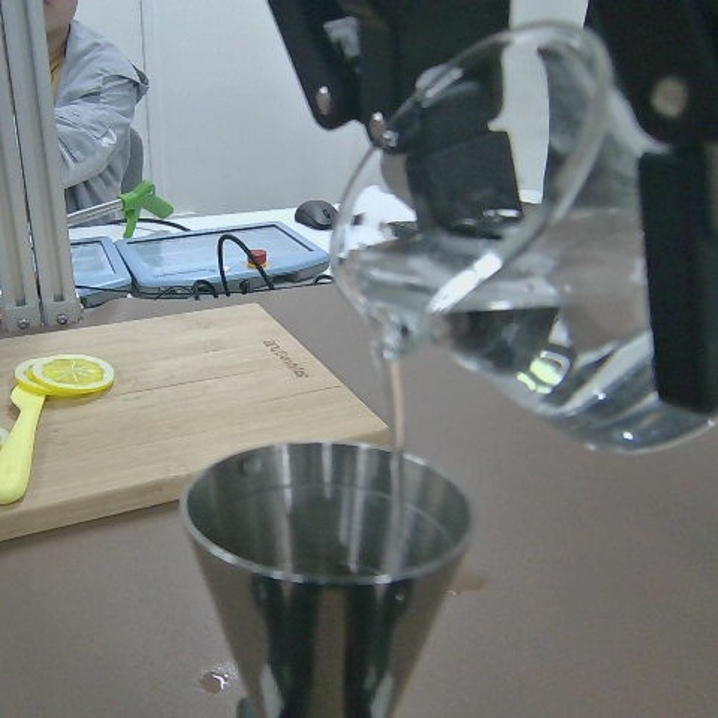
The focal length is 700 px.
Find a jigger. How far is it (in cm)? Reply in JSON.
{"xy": [329, 557], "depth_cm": 17.6}
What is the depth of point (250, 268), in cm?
101.0
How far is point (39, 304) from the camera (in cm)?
61.4
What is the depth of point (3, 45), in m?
0.523
